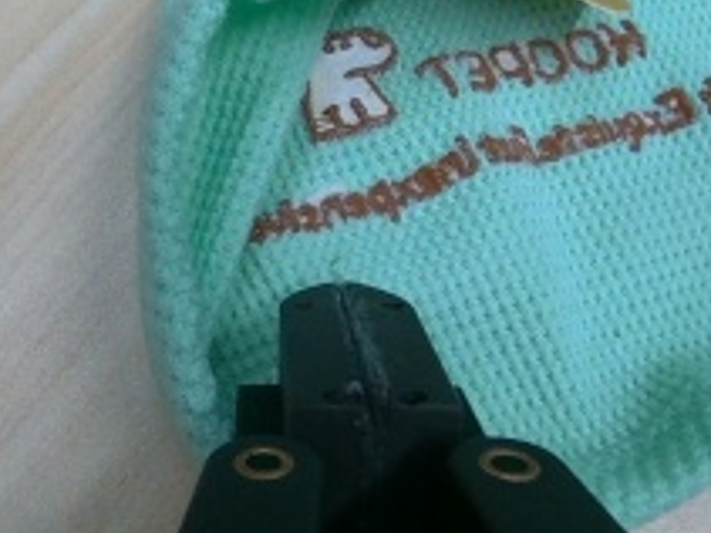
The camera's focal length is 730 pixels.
* **nearest to cam (point (476, 473)|point (577, 143)):** Point (476, 473).
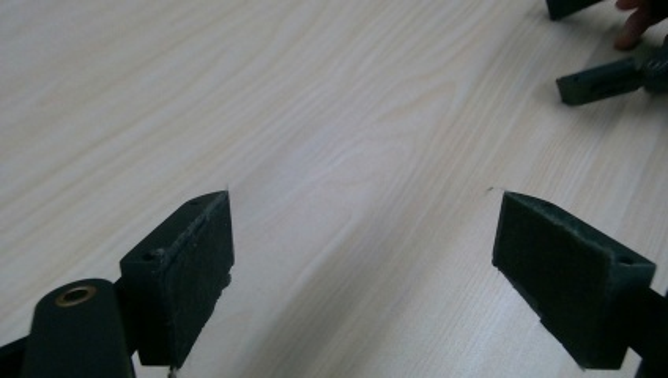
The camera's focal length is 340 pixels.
* **nearest to cam (point (330, 139)|point (651, 323)):** Point (651, 323).
